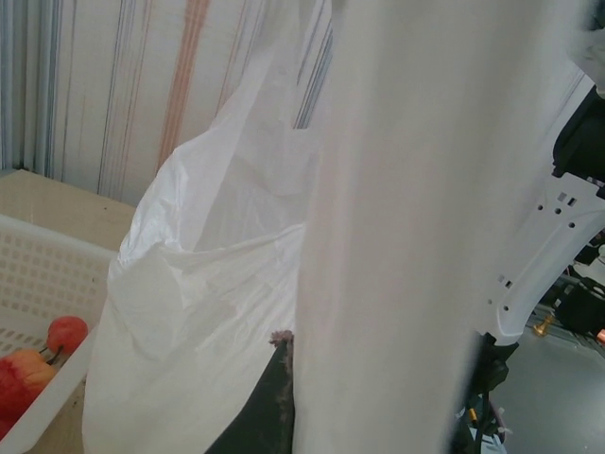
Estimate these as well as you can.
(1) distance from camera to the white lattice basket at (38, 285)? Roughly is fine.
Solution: 39 centimeters
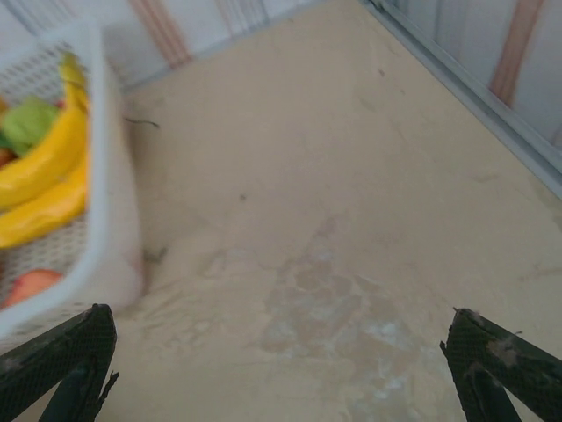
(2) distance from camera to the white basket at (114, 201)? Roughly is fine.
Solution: 24 centimeters
